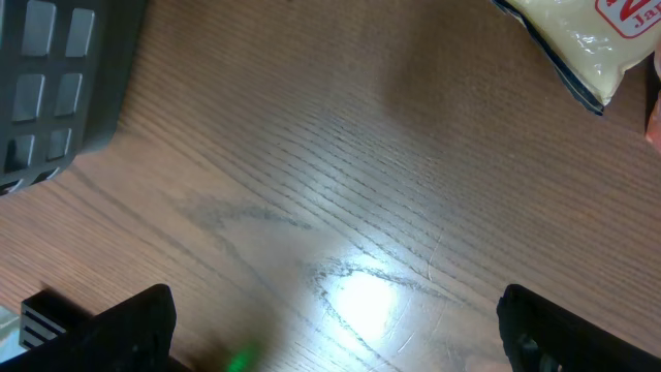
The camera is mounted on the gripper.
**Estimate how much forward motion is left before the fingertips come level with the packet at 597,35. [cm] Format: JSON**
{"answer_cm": 7.4}

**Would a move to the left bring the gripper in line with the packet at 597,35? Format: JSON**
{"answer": false}

